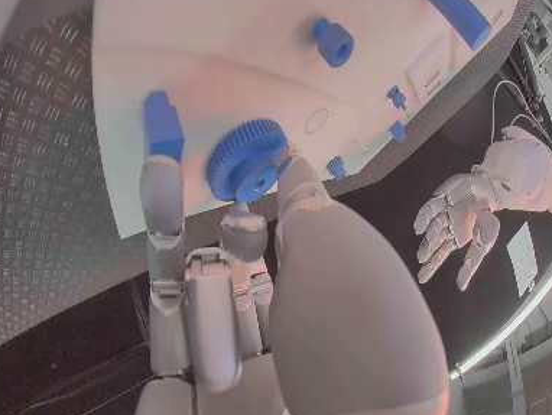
Input: I need the width of the gear. [millimetres]
Output: 56 millimeters, roughly.
